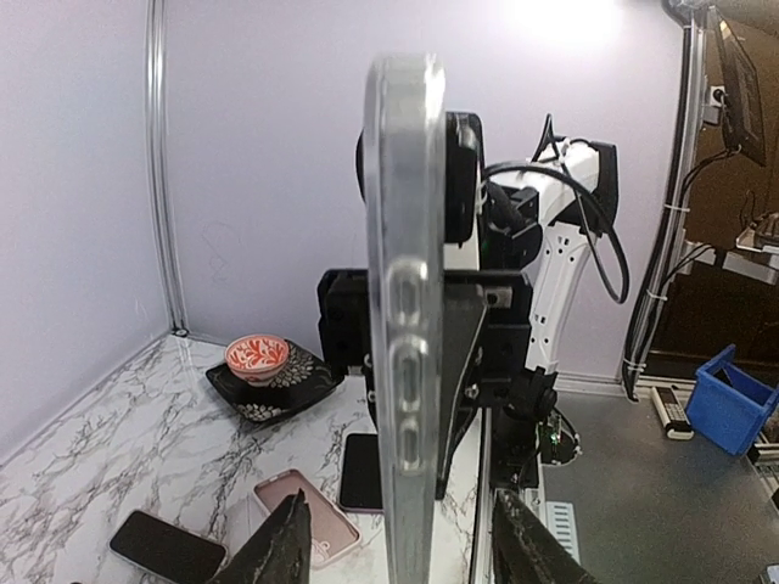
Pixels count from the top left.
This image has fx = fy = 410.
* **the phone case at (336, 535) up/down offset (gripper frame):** 346 millimeters down.
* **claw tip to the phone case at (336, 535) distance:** 412 millimeters.
